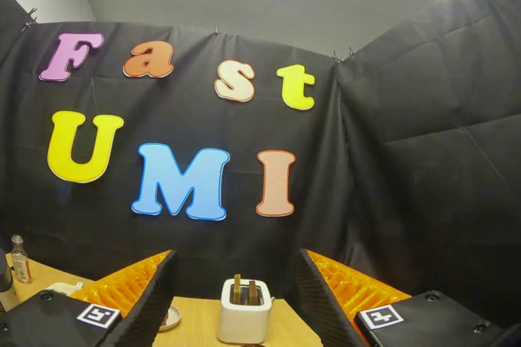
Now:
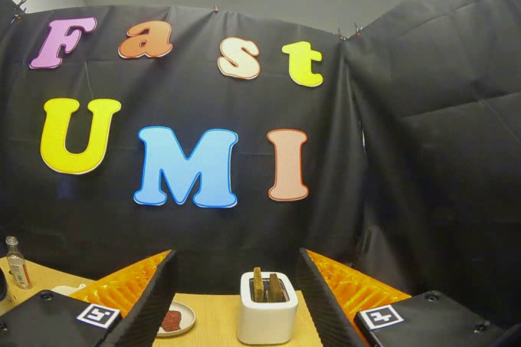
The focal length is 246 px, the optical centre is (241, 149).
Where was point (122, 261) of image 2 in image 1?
[121, 263]
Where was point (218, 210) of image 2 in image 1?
[209, 222]
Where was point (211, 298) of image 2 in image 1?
[195, 301]
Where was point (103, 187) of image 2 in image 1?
[104, 196]
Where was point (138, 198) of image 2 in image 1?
[135, 207]
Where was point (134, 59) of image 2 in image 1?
[137, 78]
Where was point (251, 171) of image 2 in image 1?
[241, 189]
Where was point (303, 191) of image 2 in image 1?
[289, 208]
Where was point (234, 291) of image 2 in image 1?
[216, 295]
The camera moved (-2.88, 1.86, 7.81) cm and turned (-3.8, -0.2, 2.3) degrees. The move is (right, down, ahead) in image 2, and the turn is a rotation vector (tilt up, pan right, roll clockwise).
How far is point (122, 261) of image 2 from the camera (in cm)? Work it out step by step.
In image 1: (121, 263)
Lens distortion: too large to triangulate
Depth by eye ≈ 72.8 cm
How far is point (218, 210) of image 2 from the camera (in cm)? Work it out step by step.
In image 1: (209, 222)
Lens distortion: too large to triangulate
Depth by eye ≈ 85.4 cm
